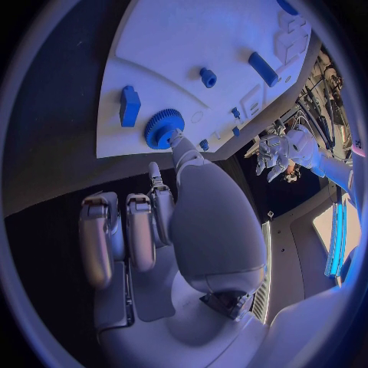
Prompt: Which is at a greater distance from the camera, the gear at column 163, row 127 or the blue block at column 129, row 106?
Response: the gear

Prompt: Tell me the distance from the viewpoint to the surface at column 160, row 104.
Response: 107 mm

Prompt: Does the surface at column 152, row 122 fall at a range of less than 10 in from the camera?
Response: yes

